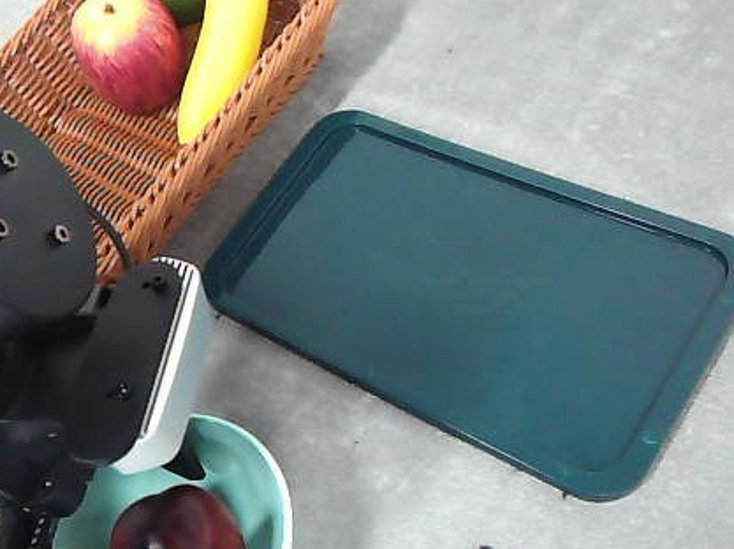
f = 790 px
Lengthwise, the dark tray at column 481, row 289 comes in at around 0.269 metres.
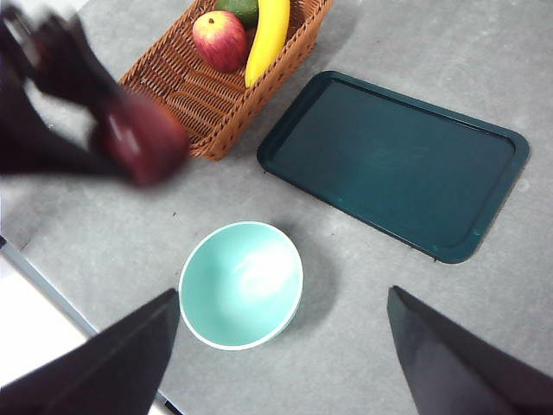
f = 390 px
Lengthwise, the dark flat tray at column 398, row 164 comes in at around 0.269 metres.
